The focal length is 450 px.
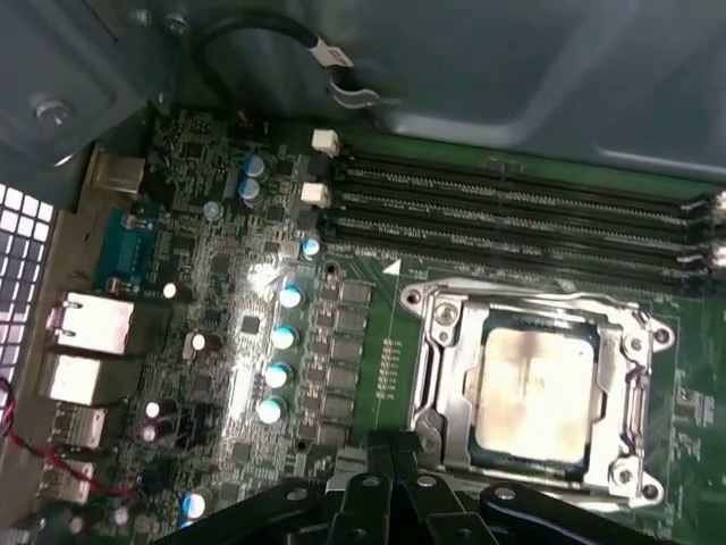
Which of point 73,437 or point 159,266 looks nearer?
point 73,437

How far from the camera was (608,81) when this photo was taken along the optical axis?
0.429ft

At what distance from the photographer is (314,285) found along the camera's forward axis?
174 mm

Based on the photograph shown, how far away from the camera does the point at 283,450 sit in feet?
0.544

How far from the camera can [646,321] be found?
0.166 meters

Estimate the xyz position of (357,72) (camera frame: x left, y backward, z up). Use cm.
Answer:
(0.1, -15.1, 7.0)

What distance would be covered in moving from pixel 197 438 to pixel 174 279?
61 mm

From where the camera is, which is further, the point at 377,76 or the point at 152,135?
the point at 152,135

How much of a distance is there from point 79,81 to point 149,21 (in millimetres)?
29

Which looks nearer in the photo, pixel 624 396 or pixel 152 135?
pixel 624 396

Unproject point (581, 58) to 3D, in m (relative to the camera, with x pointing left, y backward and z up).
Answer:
(-0.062, -0.124, 0.062)

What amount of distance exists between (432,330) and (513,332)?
0.029m

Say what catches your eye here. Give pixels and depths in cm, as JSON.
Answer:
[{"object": "motherboard", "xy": [363, 341], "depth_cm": 16.8}]

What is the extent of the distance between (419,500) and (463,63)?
124 millimetres

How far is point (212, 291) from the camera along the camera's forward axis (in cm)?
17.4

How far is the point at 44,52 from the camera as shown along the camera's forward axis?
0.329ft

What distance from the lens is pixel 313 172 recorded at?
162 millimetres

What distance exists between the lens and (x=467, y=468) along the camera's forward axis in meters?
0.160
